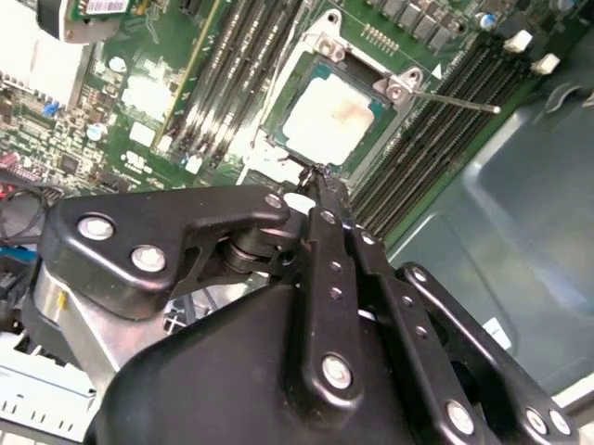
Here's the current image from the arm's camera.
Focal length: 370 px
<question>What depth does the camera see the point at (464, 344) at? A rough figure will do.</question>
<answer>11 centimeters</answer>
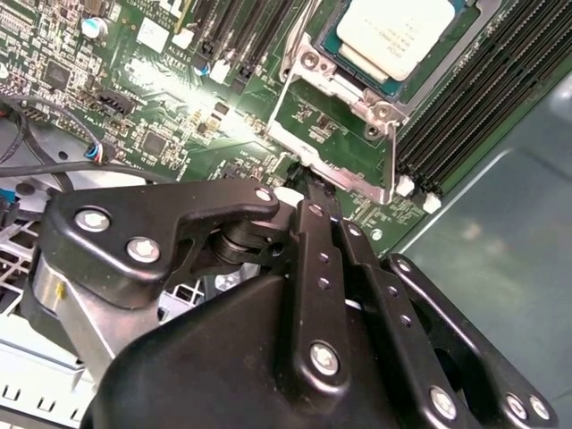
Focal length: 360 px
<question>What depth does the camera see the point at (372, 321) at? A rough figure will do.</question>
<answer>9 centimeters</answer>
